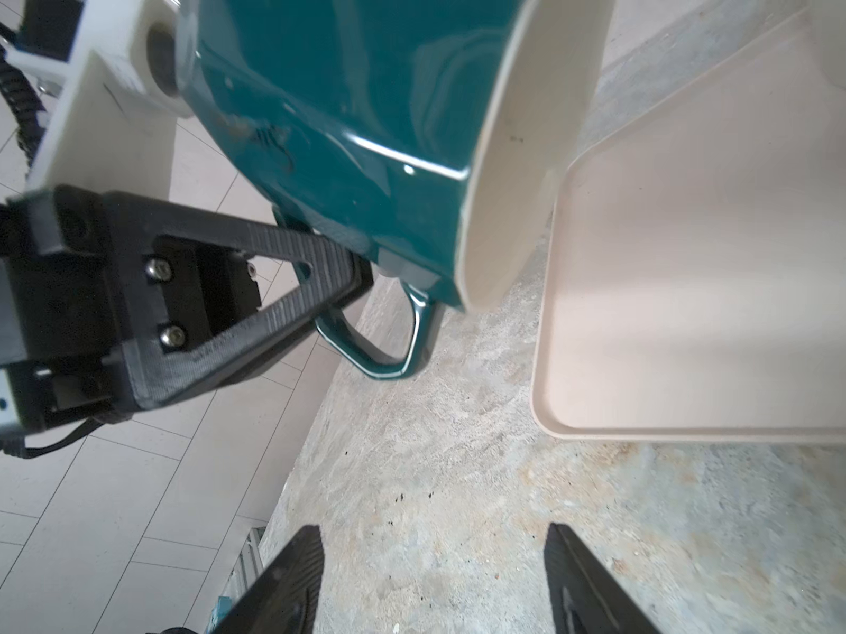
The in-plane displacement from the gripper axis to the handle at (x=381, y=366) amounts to 1.7 centimeters left and 3.0 centimeters up.
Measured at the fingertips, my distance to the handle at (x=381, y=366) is 4.8 centimeters.
